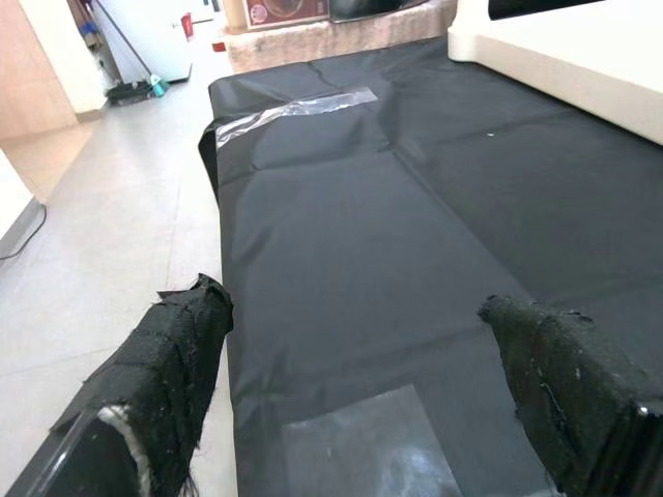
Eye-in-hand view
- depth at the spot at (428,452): 15.9 cm.
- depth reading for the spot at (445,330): 20.3 cm.
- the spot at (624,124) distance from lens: 34.1 cm.
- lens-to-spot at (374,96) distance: 47.6 cm.
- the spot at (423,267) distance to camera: 24.2 cm.
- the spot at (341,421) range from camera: 17.4 cm.
